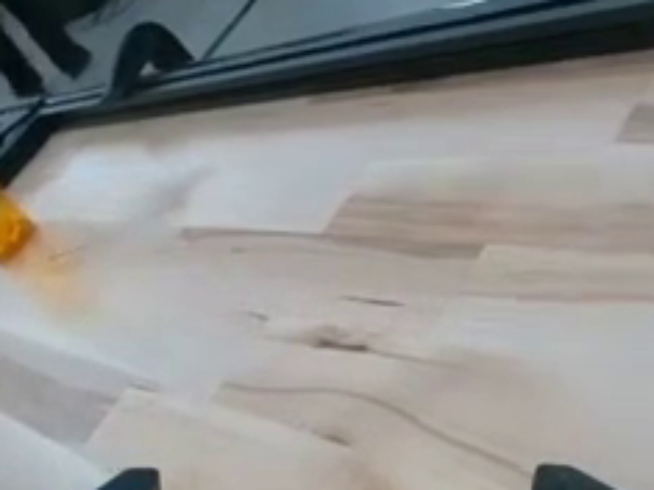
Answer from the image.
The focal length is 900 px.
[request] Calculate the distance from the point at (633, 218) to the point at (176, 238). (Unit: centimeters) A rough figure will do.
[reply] ~26 cm
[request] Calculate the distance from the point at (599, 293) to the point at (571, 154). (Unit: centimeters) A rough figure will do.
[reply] ~7 cm
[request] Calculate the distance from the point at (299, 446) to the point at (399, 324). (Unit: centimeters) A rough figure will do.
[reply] ~6 cm
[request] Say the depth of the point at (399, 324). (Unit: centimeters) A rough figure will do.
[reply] It's roughly 32 cm from the lens.
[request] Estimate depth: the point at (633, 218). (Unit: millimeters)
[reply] Approximately 288 mm.
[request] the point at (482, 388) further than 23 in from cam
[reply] No
